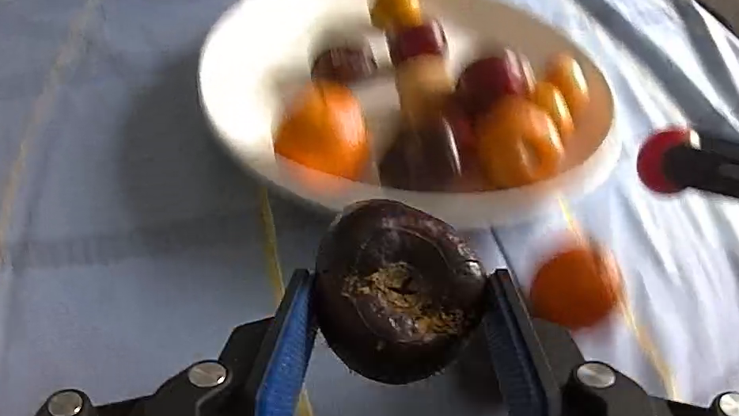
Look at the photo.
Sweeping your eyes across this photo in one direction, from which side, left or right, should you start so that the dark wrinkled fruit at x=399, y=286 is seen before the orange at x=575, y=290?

left

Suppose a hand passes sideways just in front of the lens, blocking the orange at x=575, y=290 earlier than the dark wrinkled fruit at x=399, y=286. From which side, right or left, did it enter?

right

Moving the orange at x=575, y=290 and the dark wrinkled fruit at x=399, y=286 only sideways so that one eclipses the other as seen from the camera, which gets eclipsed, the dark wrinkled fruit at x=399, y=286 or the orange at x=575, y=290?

the orange

